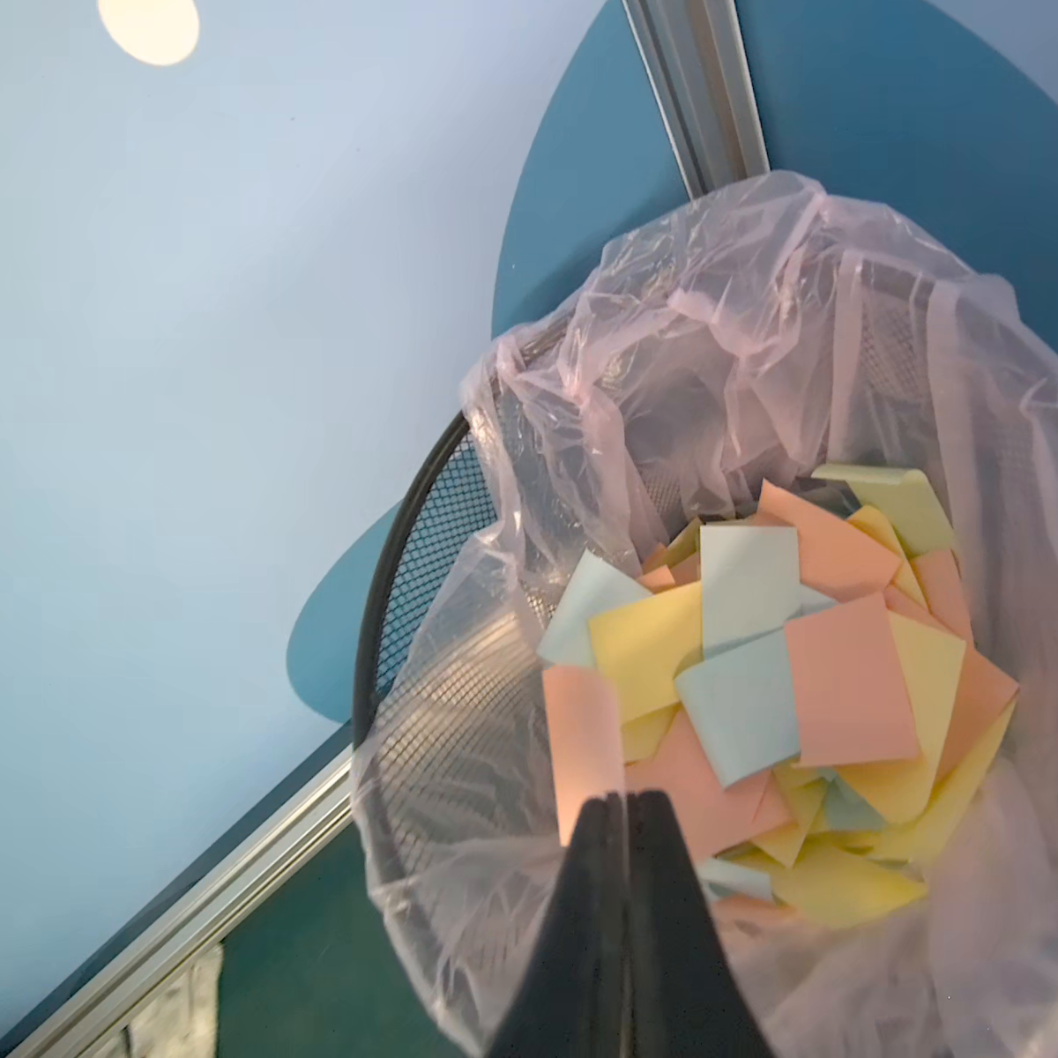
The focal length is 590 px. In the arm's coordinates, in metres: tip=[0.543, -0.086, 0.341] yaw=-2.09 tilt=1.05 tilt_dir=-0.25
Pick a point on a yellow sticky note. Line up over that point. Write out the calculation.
Yellow sticky note: pixel (644, 637)
Where the gripper would land: (804, 871)
Error right in the picture ≈ -0.060 m
Error up in the picture ≈ 0.093 m
Picture right, in the arm's axes = (cos(yaw), sin(yaw)) = (cos(-2.09), sin(-2.09)) = (-0.496, -0.868)
Picture up, in the arm's axes = (-sin(yaw), cos(yaw)) = (0.868, -0.496)
Move = error right × picture right + error up × picture up = -0.060 × (-0.496, -0.868) + 0.093 × (0.868, -0.496) = (0.110, 0.006) m
Goal = tip + move = (0.543, -0.086) + (0.110, 0.006) = (0.653, -0.080) m
Length of the move = √(0.110² + 0.006²) = 0.110 m
Lined up before the move (within 0.02 m)? 0.110 ≥ 0.02, so no
